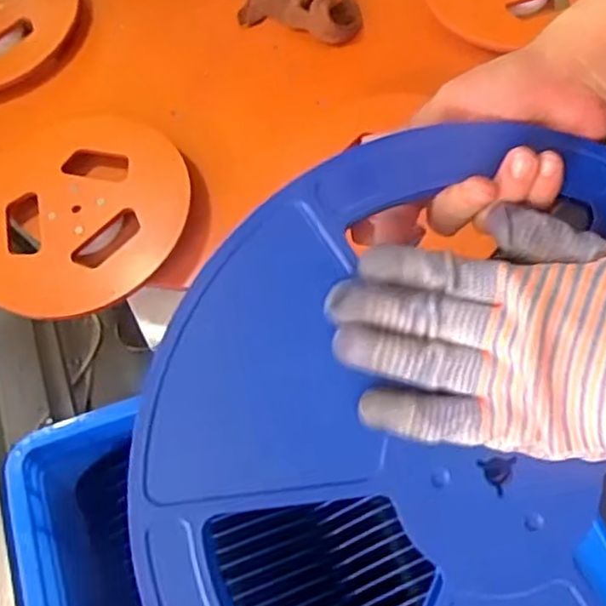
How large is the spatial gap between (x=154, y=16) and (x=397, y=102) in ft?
1.417

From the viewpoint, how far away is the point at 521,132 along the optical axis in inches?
12.32

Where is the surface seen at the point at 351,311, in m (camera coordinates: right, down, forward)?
(0.022, 0.003, 0.301)

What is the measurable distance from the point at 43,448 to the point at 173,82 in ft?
1.652

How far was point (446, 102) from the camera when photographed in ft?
1.068

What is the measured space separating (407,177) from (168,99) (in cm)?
69.4

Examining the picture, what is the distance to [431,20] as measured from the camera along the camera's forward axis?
89.2 centimetres

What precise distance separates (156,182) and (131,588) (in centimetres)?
47.9

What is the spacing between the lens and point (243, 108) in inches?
35.65

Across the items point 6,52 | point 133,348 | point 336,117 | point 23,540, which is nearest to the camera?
point 23,540

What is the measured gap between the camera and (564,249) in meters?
0.296

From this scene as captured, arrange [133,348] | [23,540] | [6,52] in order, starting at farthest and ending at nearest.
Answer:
1. [133,348]
2. [6,52]
3. [23,540]

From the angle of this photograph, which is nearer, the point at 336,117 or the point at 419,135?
the point at 419,135

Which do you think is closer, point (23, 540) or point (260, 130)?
point (23, 540)

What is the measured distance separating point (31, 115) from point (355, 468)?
0.808 meters

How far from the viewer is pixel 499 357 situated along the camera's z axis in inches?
11.43

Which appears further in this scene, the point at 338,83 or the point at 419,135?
the point at 338,83

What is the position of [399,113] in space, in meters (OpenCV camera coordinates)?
(0.123, -0.241, 0.832)

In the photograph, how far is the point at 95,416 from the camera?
0.802 metres

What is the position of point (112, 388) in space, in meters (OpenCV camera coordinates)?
(-0.358, 0.159, 1.355)

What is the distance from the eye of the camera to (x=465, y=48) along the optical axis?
87.1cm

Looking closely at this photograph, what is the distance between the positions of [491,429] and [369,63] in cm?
71.8

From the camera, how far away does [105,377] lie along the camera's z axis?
1.359 meters
